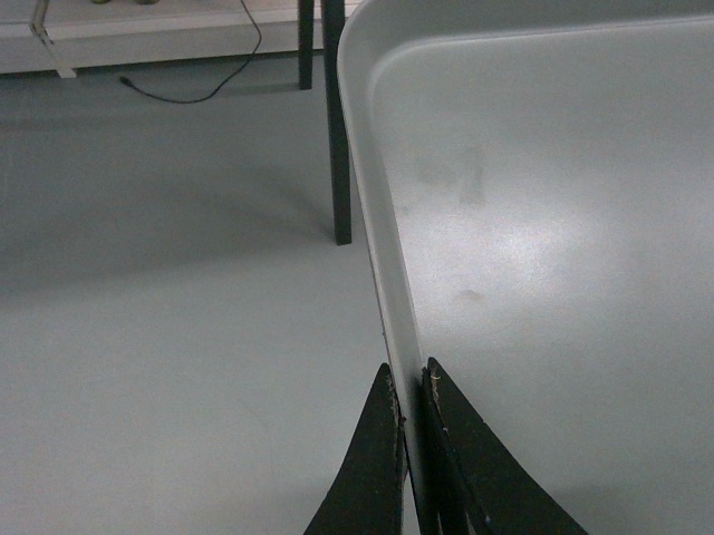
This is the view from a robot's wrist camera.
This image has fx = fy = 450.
### Along the camera's depth axis, how much farther is point (650, 84) than point (559, 377)? Round it.
3 cm

### How far away does point (402, 61) sit from the point where this was shot? Round it.
14 cm

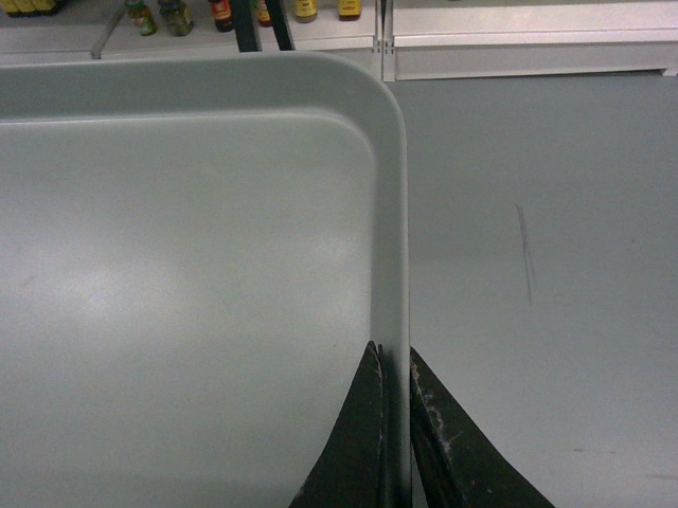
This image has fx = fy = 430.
### Along the camera's depth axis, how much farther is point (71, 370) than point (332, 436)? Round it.
4 cm

### How far away does point (144, 428) sit from the point where this was shot? Round it.
10 cm

